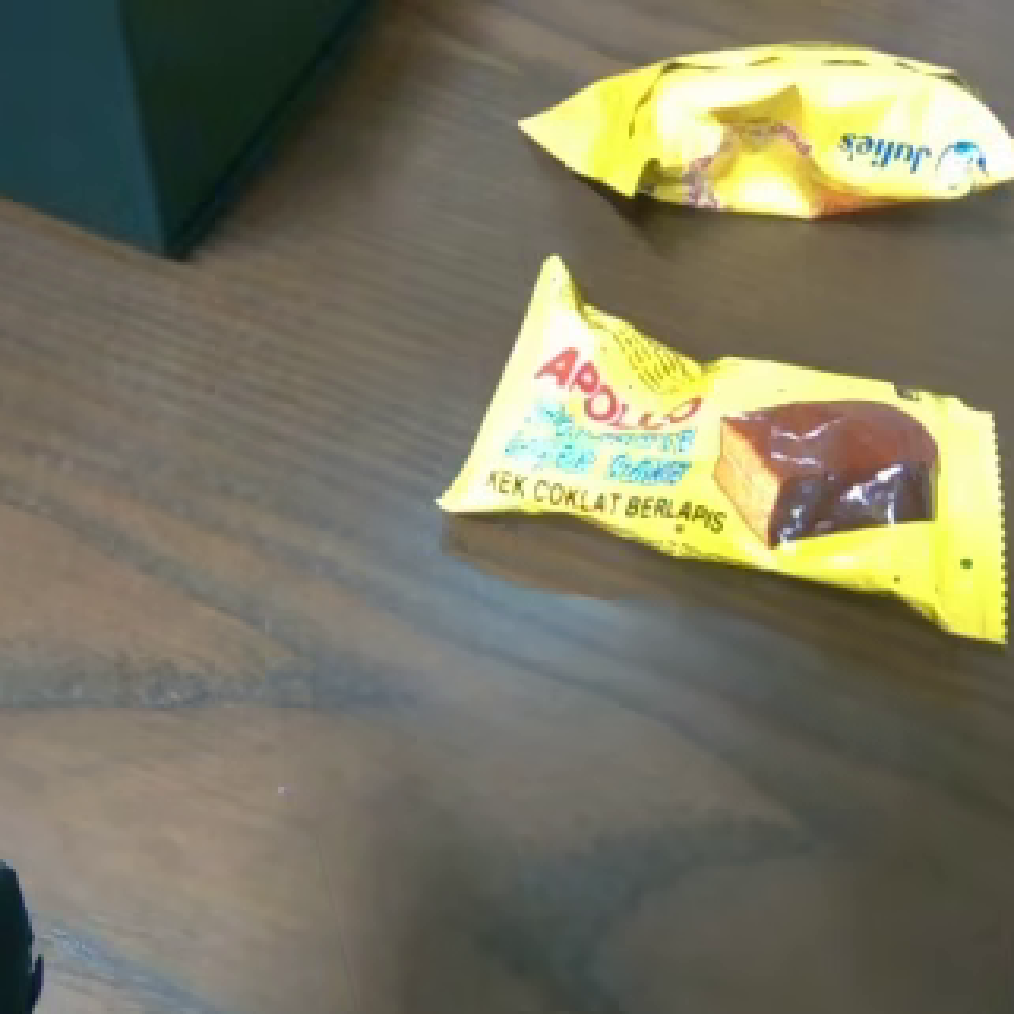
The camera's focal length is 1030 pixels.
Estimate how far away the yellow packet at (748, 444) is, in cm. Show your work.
True size ~ 10.2 cm
Edge pixels: (501, 384), (998, 505)
Size in pixels = sqrt((998 - 501)**2 + (505 - 384)**2) = 512 px
Distance from the camera = focal length * true size / size in pixels = 1030 * 10.2 / 512 = 20.5 cm
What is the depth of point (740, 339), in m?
0.242
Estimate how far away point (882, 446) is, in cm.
19.8
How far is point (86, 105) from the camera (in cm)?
19.3
